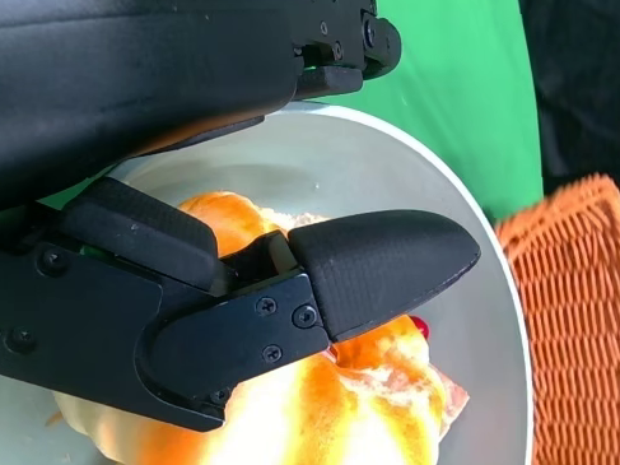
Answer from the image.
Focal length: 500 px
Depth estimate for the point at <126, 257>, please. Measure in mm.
77
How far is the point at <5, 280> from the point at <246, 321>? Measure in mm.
34
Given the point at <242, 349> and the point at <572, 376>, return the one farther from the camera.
point at <572, 376>
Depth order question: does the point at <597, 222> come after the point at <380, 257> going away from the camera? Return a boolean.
true
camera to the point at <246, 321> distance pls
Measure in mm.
79
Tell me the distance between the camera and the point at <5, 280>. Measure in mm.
68
